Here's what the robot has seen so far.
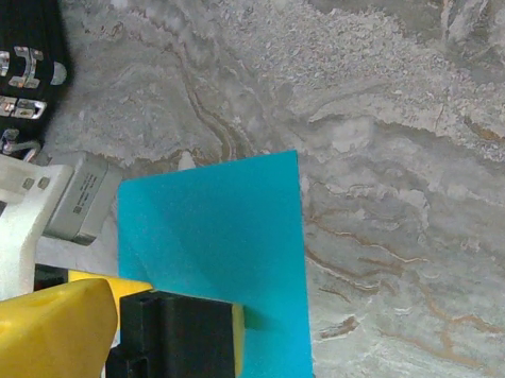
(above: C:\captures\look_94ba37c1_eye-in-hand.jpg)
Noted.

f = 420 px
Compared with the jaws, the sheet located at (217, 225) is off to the left.
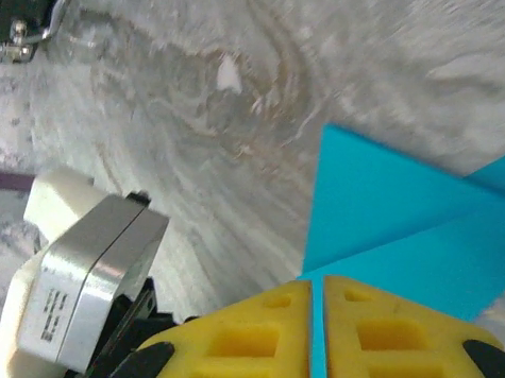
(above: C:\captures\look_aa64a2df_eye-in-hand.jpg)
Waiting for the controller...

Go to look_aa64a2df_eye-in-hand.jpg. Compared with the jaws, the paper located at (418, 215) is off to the right.
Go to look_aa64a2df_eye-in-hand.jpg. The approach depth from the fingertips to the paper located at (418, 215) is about 3 cm.
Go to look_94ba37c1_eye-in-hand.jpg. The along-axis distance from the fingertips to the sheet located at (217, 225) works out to 14 cm.
